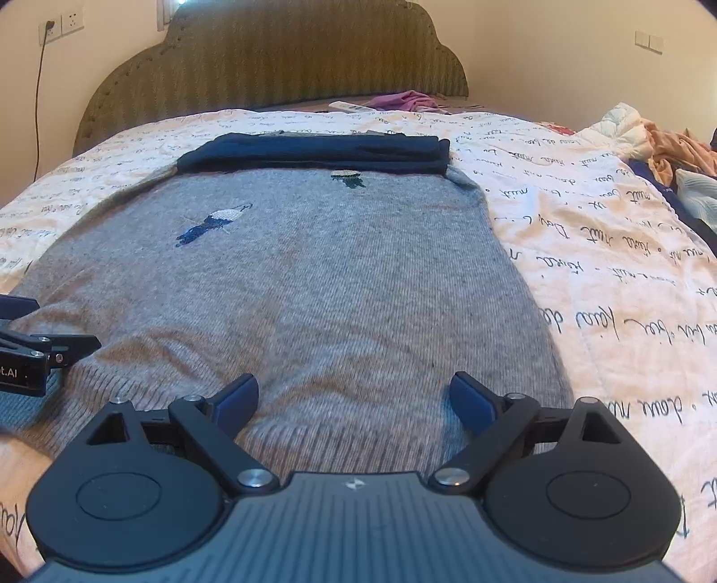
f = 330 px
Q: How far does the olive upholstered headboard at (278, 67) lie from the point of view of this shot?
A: Roughly 105.0 centimetres.
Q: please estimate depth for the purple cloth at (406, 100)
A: Roughly 91.1 centimetres.
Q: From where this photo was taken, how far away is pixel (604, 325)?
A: Roughly 17.8 centimetres.
